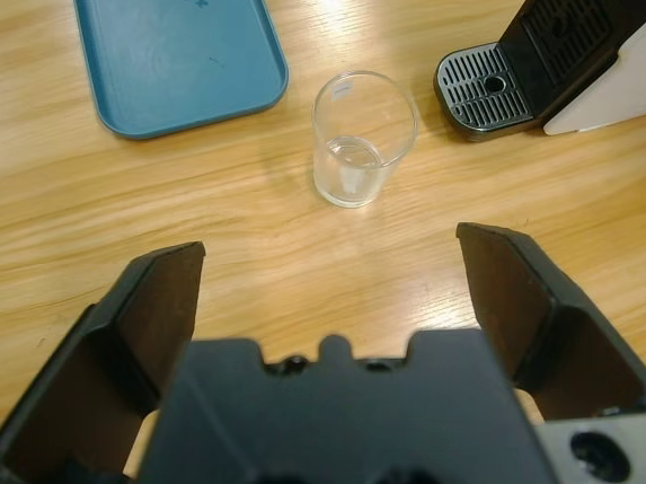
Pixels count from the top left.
Input: Estimate how far from the lens the spot at pixel (209, 388) is.
Output: About 4.9 cm.
Input: Okay, the spot at pixel (511, 178) versus the spot at pixel (82, 386): which one's closer to the camera?
Output: The spot at pixel (82, 386).
Input: how far between the spot at pixel (209, 388) and the spot at pixel (220, 149)
Output: About 28.8 cm.
